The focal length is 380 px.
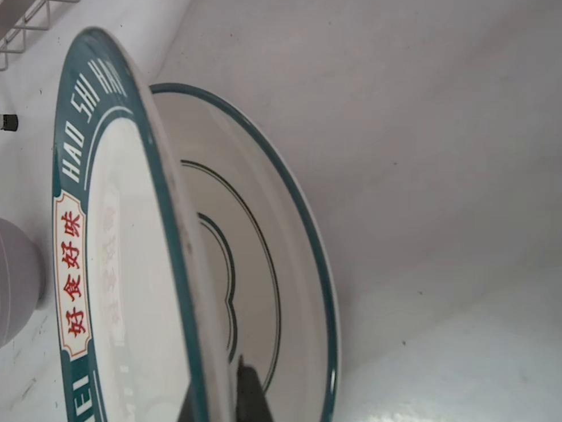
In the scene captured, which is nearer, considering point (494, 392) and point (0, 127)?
point (494, 392)

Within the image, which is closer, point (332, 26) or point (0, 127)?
point (332, 26)

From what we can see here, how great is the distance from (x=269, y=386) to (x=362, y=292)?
0.06 meters

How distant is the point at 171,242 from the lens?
6.4 cm

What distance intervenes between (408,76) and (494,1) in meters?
0.03

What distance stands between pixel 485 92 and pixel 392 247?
5.7 centimetres

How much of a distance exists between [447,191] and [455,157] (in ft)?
0.04

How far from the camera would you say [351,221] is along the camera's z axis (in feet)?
0.52

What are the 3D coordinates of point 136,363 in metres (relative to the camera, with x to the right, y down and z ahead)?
(-0.070, 0.067, 0.182)

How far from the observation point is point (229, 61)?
184 mm

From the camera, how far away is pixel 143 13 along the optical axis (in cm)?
21.6

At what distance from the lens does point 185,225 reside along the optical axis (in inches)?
2.53

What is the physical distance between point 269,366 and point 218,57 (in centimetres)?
14.1

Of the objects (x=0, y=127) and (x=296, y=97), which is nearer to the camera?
(x=296, y=97)

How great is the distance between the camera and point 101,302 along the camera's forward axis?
199mm

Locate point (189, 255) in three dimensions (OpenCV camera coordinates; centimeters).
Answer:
(-1.6, 0.7, 6.3)

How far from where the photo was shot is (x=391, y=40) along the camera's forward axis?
14.2 centimetres

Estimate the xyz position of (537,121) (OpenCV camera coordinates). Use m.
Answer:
(0.073, -0.025, 0.124)

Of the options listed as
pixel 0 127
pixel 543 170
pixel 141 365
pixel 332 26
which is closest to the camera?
pixel 543 170

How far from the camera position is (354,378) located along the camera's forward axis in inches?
6.51

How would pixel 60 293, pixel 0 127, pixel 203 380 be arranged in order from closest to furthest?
1. pixel 203 380
2. pixel 60 293
3. pixel 0 127

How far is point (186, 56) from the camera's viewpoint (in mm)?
200

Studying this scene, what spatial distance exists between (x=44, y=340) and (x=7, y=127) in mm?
192
